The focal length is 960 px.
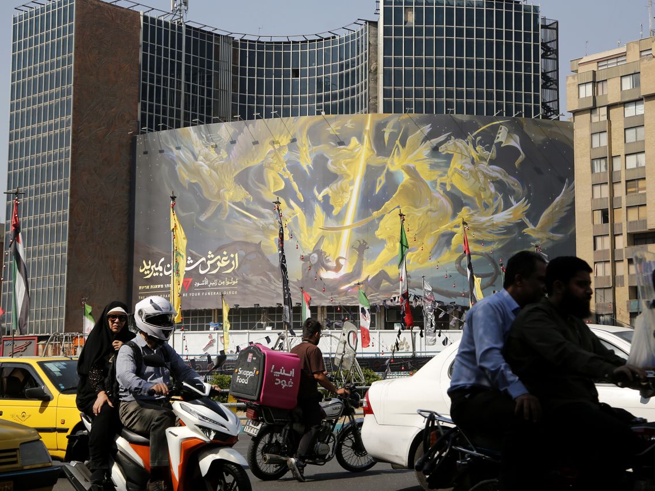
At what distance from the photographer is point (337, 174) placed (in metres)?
71.1

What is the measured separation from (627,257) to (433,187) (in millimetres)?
14530

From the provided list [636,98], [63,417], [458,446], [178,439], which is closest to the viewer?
[458,446]

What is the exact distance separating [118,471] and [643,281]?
370 cm

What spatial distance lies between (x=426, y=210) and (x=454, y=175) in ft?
11.5

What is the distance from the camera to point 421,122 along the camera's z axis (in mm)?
71627

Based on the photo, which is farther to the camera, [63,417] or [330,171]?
[330,171]

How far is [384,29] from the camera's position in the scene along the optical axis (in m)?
79.9

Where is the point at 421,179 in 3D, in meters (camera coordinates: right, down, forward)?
(6.91, -4.88, 70.81)

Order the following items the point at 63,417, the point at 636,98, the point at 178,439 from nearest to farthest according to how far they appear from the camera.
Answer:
the point at 178,439
the point at 63,417
the point at 636,98

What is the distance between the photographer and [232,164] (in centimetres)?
7356

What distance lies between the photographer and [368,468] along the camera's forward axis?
1023 cm

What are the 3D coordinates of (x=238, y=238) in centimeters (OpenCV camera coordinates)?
(-670, -52, 7262)

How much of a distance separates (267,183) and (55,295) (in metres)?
19.6

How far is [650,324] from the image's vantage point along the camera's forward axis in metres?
4.50

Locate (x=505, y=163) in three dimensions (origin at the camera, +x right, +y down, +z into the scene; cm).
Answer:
(1328, -615, 7175)

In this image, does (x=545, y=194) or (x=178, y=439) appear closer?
(x=178, y=439)

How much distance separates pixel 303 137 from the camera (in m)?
72.1

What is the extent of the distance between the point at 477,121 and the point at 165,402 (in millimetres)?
67599

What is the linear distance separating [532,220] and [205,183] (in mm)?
24871

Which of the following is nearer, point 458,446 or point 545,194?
point 458,446

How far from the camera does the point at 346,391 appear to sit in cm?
996

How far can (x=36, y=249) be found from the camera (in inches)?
3107
